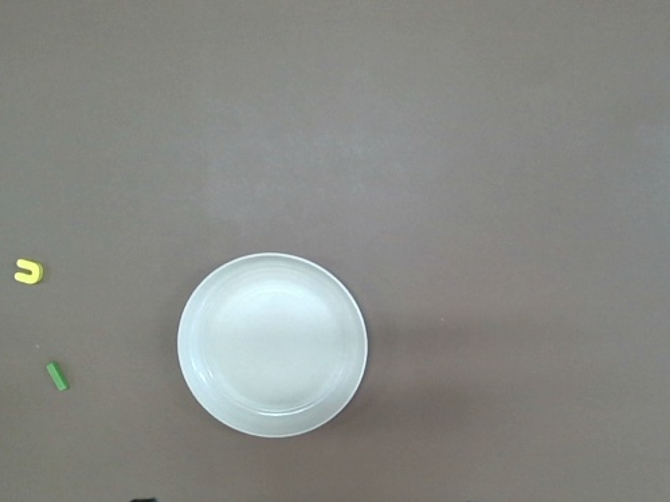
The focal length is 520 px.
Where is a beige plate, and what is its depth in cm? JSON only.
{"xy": [271, 348], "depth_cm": 56.5}
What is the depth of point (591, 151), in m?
0.542
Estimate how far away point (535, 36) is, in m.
0.521
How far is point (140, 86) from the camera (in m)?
0.519
